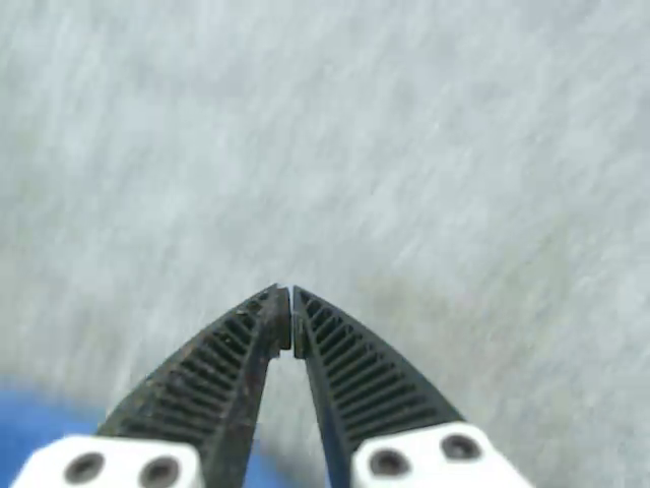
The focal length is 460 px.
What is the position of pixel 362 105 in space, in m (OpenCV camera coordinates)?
(0.017, -0.054, 0.186)

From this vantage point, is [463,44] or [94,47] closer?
[94,47]

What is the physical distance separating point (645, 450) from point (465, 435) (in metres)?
0.215

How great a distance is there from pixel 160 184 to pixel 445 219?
11.6 centimetres

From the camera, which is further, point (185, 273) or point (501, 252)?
point (501, 252)

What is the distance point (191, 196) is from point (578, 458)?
0.701ft

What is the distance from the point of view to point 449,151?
0.195 m

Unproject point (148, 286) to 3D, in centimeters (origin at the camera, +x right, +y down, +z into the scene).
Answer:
(-6.4, 1.8, 17.4)

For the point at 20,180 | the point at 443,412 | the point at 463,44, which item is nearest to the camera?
the point at 443,412

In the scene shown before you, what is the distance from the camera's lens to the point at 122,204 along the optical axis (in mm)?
171

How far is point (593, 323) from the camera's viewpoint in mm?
216

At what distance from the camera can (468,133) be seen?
196 mm

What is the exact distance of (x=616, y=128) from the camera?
0.690 feet

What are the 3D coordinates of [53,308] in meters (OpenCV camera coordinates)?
(-0.097, 0.025, 0.168)

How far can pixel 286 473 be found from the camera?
7.50 inches

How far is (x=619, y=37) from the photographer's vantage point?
0.207m

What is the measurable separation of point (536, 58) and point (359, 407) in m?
0.178

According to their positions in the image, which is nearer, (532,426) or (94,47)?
(94,47)

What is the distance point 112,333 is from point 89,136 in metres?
0.073

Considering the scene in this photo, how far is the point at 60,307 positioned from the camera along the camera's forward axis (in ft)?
0.554

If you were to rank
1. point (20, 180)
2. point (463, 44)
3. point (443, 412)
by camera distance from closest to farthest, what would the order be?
point (443, 412) → point (20, 180) → point (463, 44)

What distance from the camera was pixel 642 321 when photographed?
0.221m

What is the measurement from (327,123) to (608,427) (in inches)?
7.73
